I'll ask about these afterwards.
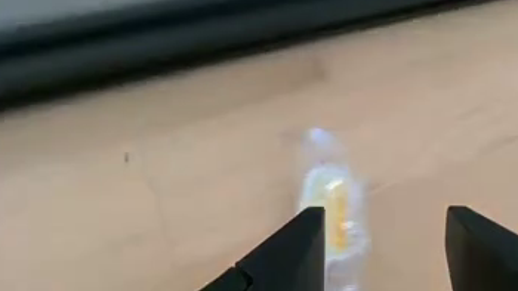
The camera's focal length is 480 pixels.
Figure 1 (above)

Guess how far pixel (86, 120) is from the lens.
16.2 centimeters
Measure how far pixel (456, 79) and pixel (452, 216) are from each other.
9.9 centimeters
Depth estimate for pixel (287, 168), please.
16.2 centimeters
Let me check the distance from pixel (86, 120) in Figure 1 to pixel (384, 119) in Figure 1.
10.0 centimeters
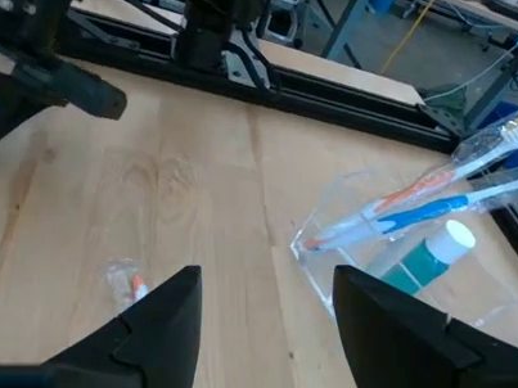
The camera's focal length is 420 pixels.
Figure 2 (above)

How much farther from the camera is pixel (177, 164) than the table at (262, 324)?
8.2 centimeters
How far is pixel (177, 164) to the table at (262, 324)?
15.9 centimeters
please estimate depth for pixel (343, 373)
28.1 centimeters
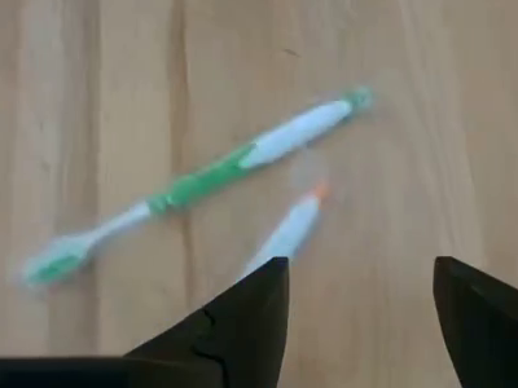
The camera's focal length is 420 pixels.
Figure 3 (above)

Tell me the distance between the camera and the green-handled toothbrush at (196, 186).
21.6 centimeters
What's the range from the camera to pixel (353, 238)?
19.6 centimeters
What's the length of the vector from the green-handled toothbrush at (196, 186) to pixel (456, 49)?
15.0 centimeters
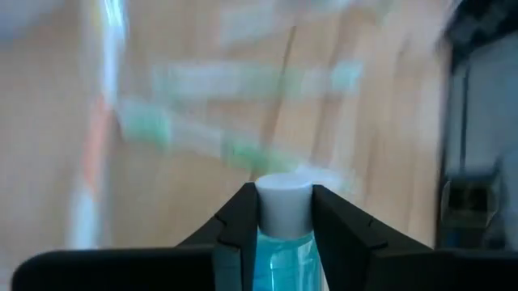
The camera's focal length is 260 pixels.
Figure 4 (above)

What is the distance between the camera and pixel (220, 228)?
6.9 centimeters
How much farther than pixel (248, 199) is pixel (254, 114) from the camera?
11.4 centimeters
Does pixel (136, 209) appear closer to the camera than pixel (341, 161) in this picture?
Yes
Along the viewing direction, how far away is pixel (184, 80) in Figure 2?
45.4 centimeters
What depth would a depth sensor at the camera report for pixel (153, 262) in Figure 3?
21.3 centimeters
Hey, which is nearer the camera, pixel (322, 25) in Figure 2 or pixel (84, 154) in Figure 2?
Pixel (84, 154) in Figure 2
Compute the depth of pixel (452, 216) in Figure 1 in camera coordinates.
9.8 centimeters
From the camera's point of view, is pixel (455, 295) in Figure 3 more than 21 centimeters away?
No
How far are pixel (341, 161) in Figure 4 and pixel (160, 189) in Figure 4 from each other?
15.4 centimeters
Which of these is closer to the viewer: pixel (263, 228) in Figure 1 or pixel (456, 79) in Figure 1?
Pixel (263, 228) in Figure 1
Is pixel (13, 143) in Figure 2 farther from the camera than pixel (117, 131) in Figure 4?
Yes
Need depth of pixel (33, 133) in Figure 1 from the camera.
16.0 centimeters
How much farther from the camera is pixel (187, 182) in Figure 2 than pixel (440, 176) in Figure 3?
16.0 centimeters
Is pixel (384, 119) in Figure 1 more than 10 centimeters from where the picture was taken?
Yes
